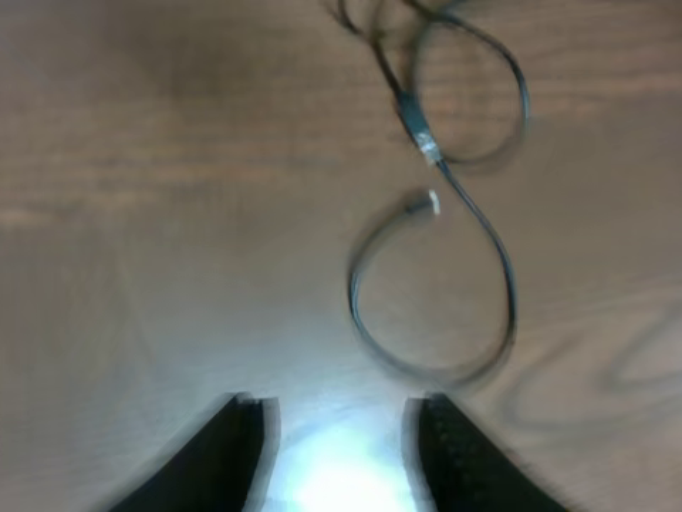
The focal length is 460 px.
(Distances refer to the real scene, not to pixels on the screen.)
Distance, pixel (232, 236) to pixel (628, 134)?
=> Roughly 34.9 centimetres in a straight line.
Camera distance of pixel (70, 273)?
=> About 30.9 centimetres.
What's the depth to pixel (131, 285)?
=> 31.6 centimetres or so.
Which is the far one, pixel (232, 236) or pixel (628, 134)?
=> Pixel (628, 134) is further away.
